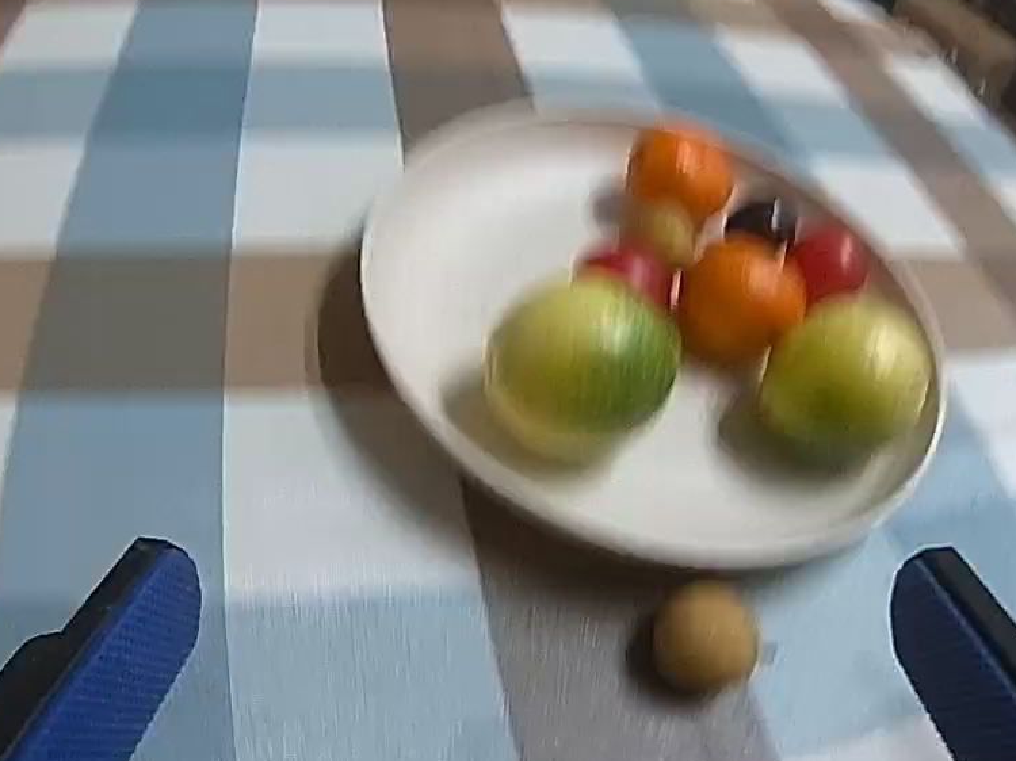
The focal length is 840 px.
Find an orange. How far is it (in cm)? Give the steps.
Position in the image: (676, 164)
Edge pixels: (632, 151), (732, 191)
Size in the image = sqrt((732 - 632)**2 + (191 - 151)**2) = 108 px
Physical size ~ 4.8 cm
Distance = focal length * physical size / size in the image = 840 * 4.8 / 108 = 37.3 cm
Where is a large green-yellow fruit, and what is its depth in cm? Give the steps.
Position in the image: (579, 366)
Edge pixels: (505, 424), (654, 305)
Size in the image = sqrt((654 - 505)**2 + (424 - 305)**2) = 191 px
Physical size ~ 6.0 cm
Distance = focal length * physical size / size in the image = 840 * 6.0 / 191 = 26.4 cm
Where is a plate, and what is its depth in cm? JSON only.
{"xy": [496, 206], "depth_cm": 36.4}
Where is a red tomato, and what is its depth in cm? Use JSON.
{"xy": [827, 256], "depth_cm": 34.5}
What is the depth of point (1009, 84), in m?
1.72
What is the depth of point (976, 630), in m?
0.08
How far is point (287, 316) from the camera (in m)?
0.31
